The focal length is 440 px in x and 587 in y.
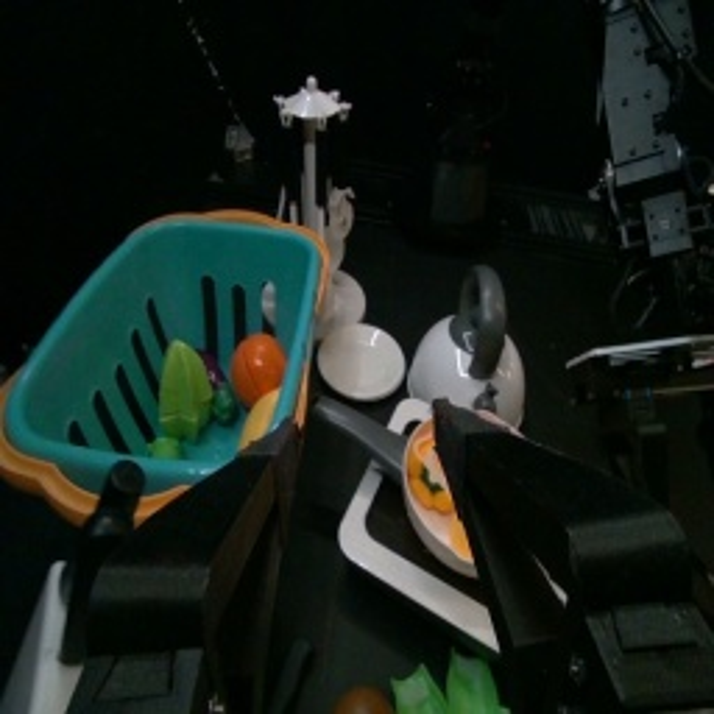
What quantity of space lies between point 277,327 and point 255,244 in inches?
2.15

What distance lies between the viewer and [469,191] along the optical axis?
561mm

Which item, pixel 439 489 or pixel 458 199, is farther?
pixel 458 199

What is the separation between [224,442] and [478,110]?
44.4 cm

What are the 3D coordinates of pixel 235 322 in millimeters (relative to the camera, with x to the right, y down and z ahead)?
(-106, -25, 376)

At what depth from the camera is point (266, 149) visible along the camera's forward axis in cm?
70.9

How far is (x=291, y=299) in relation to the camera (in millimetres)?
358

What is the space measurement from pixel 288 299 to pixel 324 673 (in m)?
0.209

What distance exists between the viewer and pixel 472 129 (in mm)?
551

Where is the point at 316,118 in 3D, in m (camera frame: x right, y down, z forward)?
(-0.036, -0.158, 0.379)

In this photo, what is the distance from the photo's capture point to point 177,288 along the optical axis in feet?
1.177

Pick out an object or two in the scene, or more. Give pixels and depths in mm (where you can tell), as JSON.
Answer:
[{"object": "teal basket", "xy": [157, 336]}, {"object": "white stand", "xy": [313, 112], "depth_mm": 380}, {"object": "small pale bowl", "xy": [363, 358]}]

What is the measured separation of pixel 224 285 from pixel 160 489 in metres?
0.196

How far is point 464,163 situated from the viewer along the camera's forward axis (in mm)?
553

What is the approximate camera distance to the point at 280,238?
0.349m

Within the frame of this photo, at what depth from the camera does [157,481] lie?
0.194 metres
